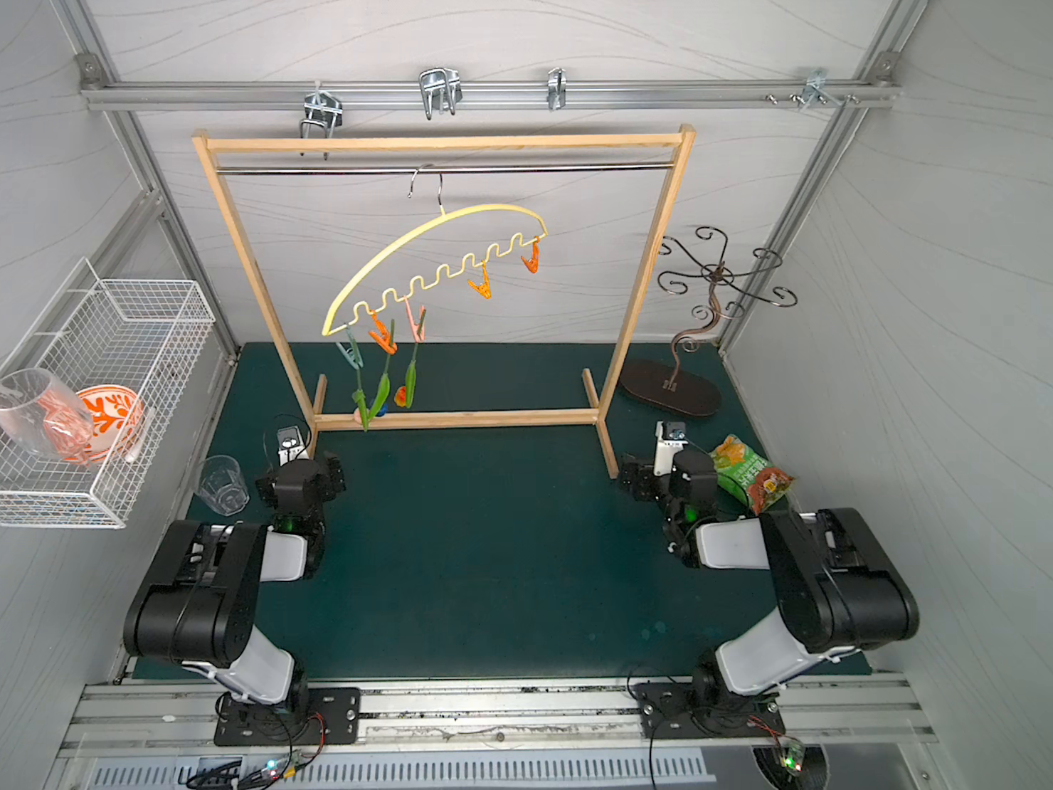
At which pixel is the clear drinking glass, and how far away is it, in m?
(222, 486), 0.971 m
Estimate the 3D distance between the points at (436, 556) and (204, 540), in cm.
45.3
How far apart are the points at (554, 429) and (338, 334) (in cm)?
51.4
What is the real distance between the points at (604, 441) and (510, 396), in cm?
22.4
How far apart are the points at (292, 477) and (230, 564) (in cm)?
25.5
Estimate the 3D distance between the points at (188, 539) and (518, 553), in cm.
55.9
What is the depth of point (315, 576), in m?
0.741
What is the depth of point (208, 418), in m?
1.174
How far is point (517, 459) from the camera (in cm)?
103.7
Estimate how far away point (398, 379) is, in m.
1.175
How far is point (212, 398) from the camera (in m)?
1.203
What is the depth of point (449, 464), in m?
1.030
